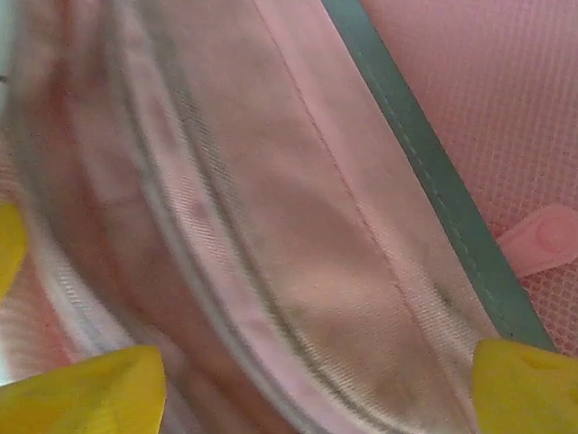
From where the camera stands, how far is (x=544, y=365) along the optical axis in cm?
7.6

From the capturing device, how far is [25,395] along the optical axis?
0.074m

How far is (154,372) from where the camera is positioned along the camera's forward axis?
9.2 centimetres

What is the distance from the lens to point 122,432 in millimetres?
79

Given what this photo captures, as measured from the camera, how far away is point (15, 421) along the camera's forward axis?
7.4 cm

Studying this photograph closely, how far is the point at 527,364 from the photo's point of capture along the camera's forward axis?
7.7 centimetres

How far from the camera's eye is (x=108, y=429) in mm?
74

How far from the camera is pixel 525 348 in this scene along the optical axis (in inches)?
3.27
